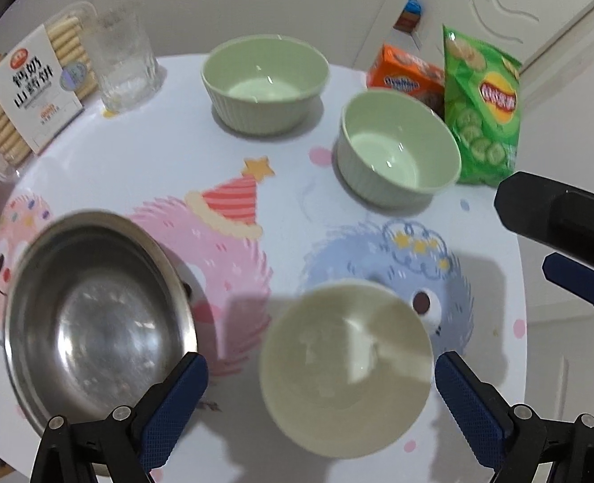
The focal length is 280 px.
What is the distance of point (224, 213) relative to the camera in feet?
0.75

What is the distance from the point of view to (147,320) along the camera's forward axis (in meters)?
0.19

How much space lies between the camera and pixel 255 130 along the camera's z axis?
9.64 inches

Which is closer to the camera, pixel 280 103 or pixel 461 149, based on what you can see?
pixel 280 103

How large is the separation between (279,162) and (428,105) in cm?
21.8

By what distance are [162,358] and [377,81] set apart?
0.37 metres

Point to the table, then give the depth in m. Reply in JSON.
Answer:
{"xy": [151, 158], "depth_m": 0.236}

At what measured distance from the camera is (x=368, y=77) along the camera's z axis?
0.31 metres

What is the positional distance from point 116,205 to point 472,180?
38.0 centimetres

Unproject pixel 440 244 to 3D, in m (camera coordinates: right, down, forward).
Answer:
(0.144, 0.000, 0.253)

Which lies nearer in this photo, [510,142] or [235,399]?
[235,399]

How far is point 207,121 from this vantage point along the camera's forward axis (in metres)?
0.26

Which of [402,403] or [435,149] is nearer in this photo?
[402,403]

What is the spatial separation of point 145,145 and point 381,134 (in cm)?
24.6

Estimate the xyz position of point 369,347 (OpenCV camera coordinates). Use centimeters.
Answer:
(5.8, 8.5, 20.5)

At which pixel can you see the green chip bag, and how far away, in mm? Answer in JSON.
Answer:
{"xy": [484, 104], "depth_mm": 218}

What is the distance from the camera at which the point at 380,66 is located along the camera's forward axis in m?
0.27

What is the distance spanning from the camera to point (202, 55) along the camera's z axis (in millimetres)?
294

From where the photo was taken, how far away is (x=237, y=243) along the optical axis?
0.22 meters
